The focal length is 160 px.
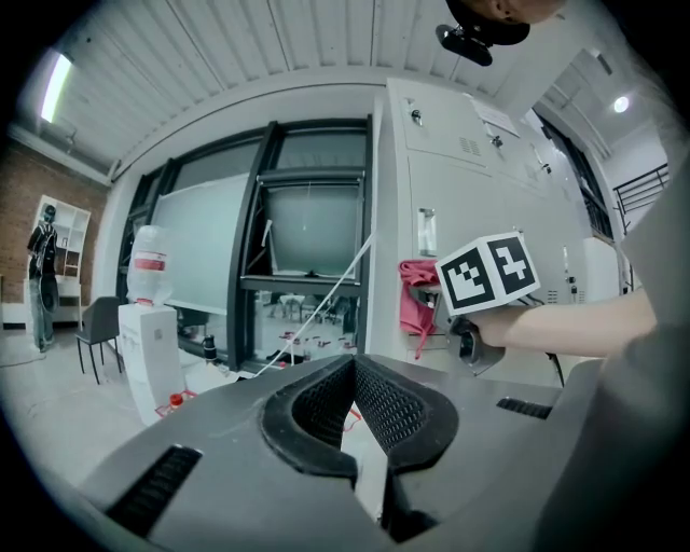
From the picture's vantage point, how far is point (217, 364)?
97.8 cm

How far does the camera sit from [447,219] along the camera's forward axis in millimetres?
328

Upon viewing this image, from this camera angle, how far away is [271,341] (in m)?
1.512

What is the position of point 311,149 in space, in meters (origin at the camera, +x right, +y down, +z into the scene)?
(-0.348, -1.172, 1.275)

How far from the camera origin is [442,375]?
73 millimetres

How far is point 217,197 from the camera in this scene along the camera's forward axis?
3.912 ft

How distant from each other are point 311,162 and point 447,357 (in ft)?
5.382

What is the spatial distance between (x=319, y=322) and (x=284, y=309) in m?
0.368

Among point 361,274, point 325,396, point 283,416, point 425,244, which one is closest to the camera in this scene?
point 283,416

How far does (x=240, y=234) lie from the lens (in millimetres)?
1034

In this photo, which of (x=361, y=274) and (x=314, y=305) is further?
(x=314, y=305)

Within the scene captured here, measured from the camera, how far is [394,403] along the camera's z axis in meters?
0.067

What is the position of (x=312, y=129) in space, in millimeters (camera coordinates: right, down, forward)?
(-344, -1376, 1220)

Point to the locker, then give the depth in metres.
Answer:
[474,193], 0.330 metres

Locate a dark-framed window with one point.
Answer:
(314, 225)

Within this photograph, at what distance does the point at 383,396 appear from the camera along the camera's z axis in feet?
0.245

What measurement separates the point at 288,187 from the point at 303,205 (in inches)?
7.77

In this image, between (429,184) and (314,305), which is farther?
(314,305)

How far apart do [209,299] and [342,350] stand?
128.8cm
